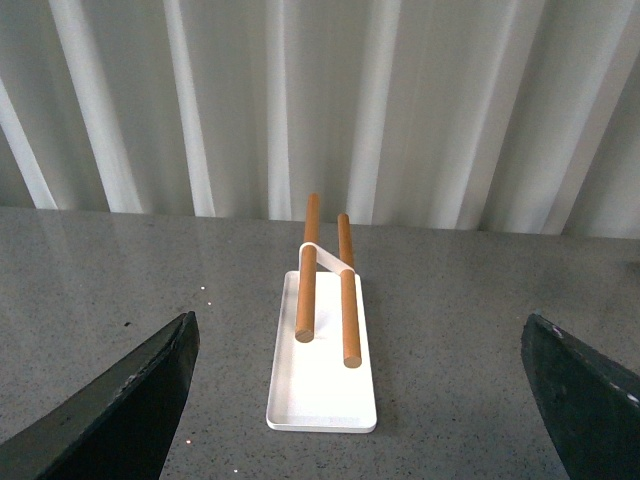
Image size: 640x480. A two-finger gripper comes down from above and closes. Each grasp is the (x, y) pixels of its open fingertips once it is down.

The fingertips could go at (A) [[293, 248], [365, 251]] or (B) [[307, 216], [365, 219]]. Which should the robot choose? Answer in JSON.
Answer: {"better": "A", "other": "off_balance"}

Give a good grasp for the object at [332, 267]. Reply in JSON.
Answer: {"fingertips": [[293, 258], [358, 257]]}

